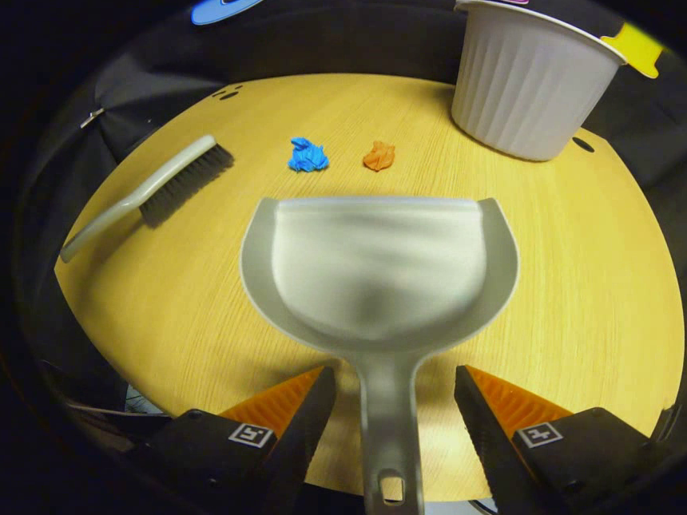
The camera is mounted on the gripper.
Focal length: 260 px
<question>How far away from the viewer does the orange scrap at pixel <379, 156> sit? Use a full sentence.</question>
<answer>Along the camera's viewing axis, the orange scrap at pixel <379, 156> is 0.25 m out.</answer>
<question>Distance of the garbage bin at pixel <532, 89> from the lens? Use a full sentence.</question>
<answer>The distance between the lens and the garbage bin at pixel <532, 89> is 0.15 m.</answer>
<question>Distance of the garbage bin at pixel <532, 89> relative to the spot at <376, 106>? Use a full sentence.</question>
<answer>The straight-line distance between the spot at <376, 106> and the garbage bin at pixel <532, 89> is 0.25 m.</answer>
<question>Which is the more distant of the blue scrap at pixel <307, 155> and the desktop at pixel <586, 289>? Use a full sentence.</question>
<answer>Between the blue scrap at pixel <307, 155> and the desktop at pixel <586, 289>, the one lying at greater depth is the blue scrap.</answer>
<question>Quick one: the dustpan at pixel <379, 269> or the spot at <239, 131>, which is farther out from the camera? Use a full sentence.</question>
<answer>Between the dustpan at pixel <379, 269> and the spot at <239, 131>, the one that lies farther from the camera is the spot at <239, 131>.</answer>
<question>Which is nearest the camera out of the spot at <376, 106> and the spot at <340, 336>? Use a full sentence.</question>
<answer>Looking at the spot at <376, 106> and the spot at <340, 336>, the camera sits closer to the spot at <340, 336>.</answer>
